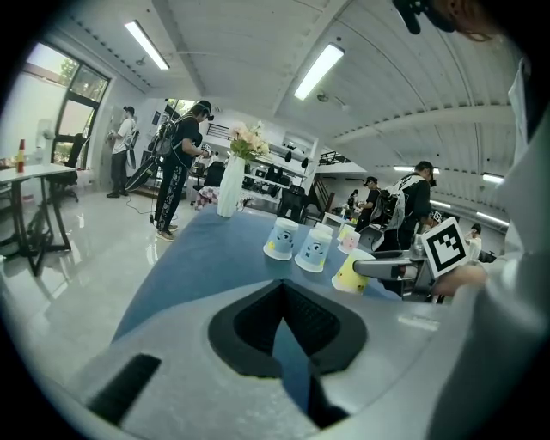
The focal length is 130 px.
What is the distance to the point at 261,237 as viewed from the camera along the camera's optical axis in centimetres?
37.9

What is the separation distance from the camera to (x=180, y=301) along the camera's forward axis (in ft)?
0.381

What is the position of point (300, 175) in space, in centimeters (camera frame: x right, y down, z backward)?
(54.5, -109.5, -323.7)

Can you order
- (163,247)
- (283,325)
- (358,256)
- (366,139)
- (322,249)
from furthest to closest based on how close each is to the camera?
(366,139) > (163,247) > (322,249) > (358,256) > (283,325)

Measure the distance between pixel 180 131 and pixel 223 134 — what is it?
24.143 feet

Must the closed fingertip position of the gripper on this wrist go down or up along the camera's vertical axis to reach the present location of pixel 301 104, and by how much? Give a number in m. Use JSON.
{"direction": "up", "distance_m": 2.576}

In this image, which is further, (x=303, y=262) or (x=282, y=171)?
(x=282, y=171)

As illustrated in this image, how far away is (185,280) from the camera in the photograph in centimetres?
14.7

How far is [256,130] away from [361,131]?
330.3 centimetres

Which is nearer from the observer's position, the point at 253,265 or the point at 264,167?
the point at 253,265

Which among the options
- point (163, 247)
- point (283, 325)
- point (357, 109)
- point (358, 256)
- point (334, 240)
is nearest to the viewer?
point (283, 325)

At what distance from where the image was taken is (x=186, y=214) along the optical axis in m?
2.155

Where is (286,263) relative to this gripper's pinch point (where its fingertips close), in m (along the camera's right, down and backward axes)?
(0.009, 0.050, -0.173)

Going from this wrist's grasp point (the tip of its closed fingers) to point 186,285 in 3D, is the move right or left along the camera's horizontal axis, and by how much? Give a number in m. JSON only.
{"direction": "left", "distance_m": 0.132}

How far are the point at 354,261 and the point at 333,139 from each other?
4.238m

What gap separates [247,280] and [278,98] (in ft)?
10.530

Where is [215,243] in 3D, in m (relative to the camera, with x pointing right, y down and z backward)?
(-0.141, 0.057, -0.265)

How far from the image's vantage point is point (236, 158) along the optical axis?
40.3 cm

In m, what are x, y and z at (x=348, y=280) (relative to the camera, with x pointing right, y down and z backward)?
(0.134, 0.122, -0.220)

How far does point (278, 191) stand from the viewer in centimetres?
301.9

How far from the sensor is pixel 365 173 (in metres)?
4.392

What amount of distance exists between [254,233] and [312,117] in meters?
3.574

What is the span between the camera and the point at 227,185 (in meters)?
0.411

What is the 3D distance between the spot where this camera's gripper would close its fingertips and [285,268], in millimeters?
160

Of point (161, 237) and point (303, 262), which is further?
point (161, 237)

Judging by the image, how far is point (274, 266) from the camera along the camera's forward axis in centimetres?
25.7

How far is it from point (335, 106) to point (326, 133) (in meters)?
1.294
